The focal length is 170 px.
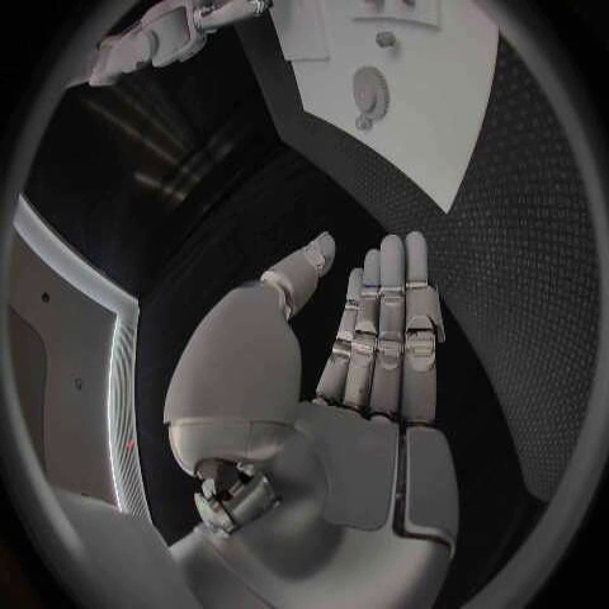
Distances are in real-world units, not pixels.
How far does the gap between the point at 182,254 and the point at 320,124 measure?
1618mm

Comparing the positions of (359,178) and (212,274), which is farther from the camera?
(212,274)

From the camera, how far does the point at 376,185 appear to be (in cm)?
29.5

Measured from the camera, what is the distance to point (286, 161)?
1.434 meters

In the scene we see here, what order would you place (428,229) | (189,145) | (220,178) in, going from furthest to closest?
(220,178) → (189,145) → (428,229)

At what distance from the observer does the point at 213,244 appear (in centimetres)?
128.8

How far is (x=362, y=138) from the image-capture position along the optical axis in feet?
0.793

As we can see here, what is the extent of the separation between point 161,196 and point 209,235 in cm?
56.4

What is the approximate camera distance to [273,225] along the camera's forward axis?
118.6 centimetres

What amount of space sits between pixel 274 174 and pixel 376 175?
4.689ft

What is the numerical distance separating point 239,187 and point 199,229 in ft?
1.640

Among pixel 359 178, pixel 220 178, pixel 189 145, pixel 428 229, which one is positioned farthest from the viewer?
pixel 220 178

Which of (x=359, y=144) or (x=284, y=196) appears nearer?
(x=359, y=144)

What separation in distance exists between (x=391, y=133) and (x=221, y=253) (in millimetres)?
1316

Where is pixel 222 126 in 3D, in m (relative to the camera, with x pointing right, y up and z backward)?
(-0.702, 1.195, -1.040)

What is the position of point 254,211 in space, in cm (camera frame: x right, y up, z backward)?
(-42.9, 61.7, -129.0)

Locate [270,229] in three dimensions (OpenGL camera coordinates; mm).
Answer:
(-262, 444, -1182)

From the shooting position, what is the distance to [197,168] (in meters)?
1.154

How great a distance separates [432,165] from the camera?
0.507 feet

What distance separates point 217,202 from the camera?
4.760ft

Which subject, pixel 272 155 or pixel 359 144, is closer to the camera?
pixel 359 144

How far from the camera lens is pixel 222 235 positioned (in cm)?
129.3

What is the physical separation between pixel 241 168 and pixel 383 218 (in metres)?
1.613
